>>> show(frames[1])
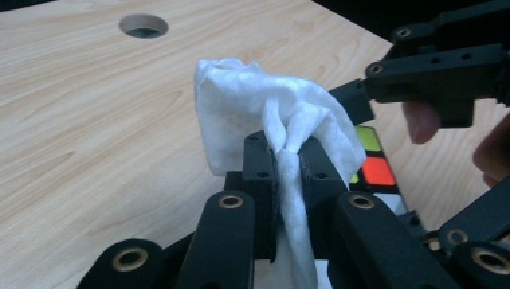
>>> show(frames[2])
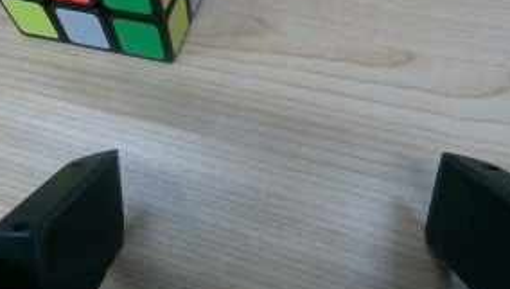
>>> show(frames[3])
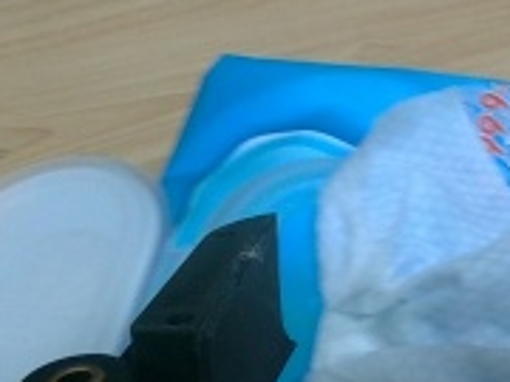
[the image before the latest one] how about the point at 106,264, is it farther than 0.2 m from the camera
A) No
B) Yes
A
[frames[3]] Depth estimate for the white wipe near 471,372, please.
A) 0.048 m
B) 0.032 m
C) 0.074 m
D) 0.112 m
D
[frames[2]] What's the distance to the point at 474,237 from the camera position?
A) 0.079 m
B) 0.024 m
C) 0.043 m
A
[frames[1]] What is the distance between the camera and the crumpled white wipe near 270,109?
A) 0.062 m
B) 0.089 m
B
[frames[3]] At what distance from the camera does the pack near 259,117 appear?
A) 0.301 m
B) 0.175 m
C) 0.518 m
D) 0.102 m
B
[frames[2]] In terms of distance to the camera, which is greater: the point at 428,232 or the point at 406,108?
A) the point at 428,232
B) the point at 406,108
B
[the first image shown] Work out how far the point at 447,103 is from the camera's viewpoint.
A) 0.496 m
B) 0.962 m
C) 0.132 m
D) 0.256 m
C
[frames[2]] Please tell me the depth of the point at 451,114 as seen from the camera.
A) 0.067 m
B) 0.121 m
B
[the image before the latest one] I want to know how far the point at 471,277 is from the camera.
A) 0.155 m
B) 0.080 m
B
